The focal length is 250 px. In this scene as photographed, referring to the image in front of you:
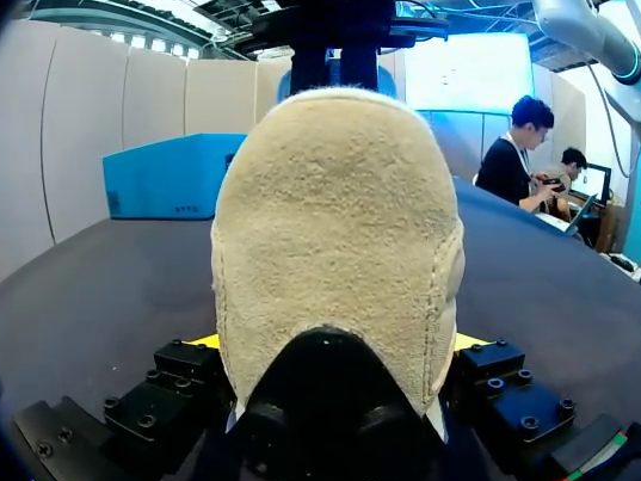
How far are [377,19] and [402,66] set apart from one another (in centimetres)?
228.2

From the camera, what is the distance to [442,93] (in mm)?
1497

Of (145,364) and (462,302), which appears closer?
(145,364)

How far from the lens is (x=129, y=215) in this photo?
0.41m

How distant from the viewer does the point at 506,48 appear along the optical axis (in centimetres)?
94.8

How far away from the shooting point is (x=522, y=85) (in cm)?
98.5

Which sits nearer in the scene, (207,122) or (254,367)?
(254,367)

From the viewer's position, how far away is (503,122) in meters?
1.50

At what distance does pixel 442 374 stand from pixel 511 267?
22.8cm

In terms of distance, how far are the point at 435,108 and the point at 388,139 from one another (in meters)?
2.01

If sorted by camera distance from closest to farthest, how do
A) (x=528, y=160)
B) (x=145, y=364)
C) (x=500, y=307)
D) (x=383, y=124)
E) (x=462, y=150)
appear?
(x=383, y=124)
(x=145, y=364)
(x=500, y=307)
(x=528, y=160)
(x=462, y=150)

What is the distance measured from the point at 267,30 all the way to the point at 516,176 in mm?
1332

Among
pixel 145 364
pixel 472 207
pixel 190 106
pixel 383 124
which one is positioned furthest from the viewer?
pixel 190 106

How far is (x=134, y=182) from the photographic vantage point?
15.01 inches

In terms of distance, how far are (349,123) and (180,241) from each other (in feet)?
1.03

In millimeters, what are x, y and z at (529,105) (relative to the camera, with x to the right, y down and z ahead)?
(1043, -686, 807)

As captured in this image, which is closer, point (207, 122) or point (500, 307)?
point (500, 307)

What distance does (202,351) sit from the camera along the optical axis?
0.07 m

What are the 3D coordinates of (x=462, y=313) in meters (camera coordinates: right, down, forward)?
(0.102, 0.054, 0.158)

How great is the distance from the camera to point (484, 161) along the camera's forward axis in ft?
3.58

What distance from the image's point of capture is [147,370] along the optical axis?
11.0 centimetres

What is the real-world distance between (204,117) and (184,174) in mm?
2392

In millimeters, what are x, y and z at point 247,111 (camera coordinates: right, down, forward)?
(-843, -1432, 2493)
